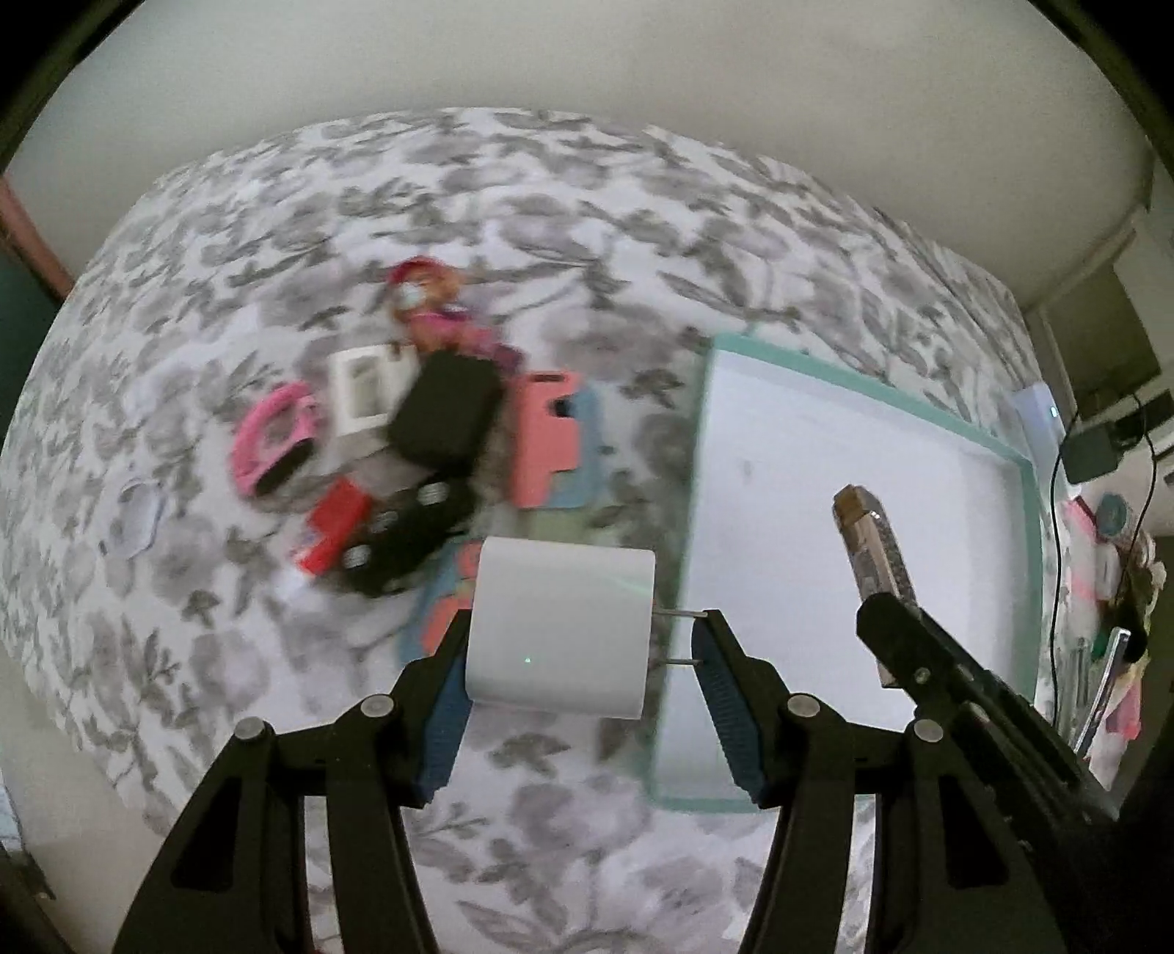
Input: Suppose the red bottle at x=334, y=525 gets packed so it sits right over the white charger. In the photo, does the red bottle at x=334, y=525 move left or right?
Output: Right
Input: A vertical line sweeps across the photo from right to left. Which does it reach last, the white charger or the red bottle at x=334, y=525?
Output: The red bottle
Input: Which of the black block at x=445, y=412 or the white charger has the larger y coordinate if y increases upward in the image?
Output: The black block
